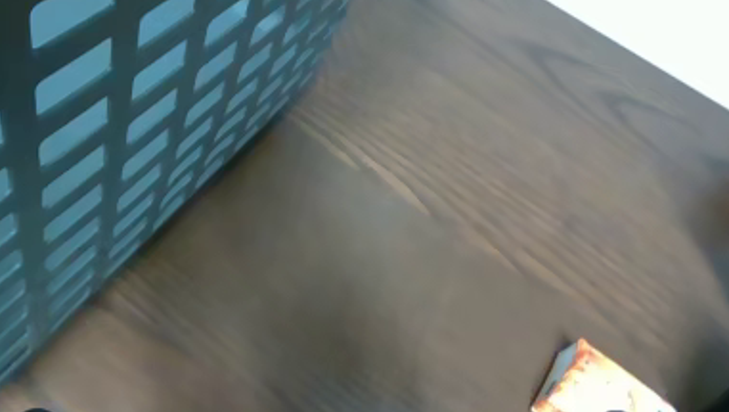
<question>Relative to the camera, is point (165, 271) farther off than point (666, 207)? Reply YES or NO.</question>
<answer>NO</answer>
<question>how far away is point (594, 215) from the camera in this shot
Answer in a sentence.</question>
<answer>Relative to the camera, point (594, 215) sits at a depth of 49.7 cm.</answer>
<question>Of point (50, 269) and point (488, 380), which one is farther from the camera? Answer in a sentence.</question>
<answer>Between point (488, 380) and point (50, 269), the object deeper in the scene is point (488, 380).</answer>
